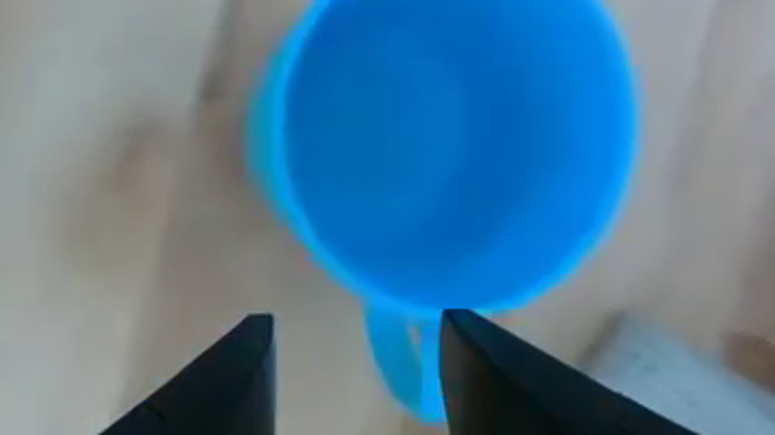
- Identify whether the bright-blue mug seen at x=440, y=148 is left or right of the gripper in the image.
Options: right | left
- right
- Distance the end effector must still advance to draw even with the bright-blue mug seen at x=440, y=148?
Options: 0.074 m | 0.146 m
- 0.146 m
